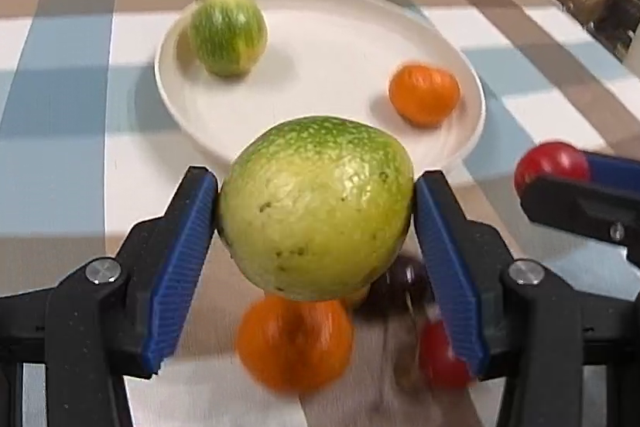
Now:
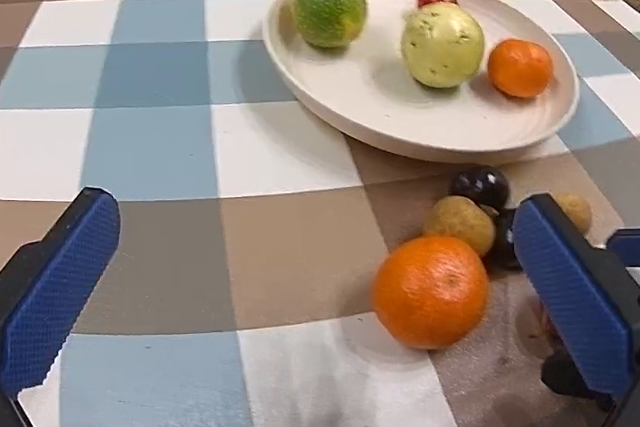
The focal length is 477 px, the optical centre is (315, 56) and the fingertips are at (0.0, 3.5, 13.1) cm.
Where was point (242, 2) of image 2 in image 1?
[150, 22]
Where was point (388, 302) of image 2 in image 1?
[250, 348]
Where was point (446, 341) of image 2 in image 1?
[310, 386]
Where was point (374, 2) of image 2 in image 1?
[278, 22]
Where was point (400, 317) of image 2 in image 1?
[262, 362]
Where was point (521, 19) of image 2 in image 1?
[433, 37]
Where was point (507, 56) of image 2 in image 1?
[408, 81]
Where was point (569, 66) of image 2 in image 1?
[477, 89]
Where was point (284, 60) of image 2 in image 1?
[173, 92]
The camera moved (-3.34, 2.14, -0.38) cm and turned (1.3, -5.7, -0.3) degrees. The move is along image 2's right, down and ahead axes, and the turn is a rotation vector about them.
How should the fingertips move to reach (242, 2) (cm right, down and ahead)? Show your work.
Same point in image 1: (150, 22)
Lens distortion: too large to triangulate
Depth by eye ≈ 34.3 cm
Right of the camera = (x − centre x) × depth / focal length = (242 − 315) × 34.3 / 477 = -5.2 cm
Down from the camera = (y − centre y) × depth / focal length = (2 − 56) × 34.3 / 477 = -3.9 cm
Offset = (right, down, depth) − fingertips = (-5.2, -3.9, 34.3) − (0.0, 3.5, 13.1) = (-5.2, -7.4, 21.2) cm
Between the fingers? no
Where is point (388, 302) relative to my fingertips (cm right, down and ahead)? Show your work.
Same point in image 1: (250, 348)
Lens distortion: too large to triangulate
Depth by eye ≈ 13.8 cm
Right of the camera ≈ 2.3 cm
Down from the camera ≈ 7.9 cm
Offset = (right, down, depth) − fingertips = (2.3, 7.9, 13.8) − (0.0, 3.5, 13.1) = (2.3, 4.4, 0.7) cm
Between the fingers? no
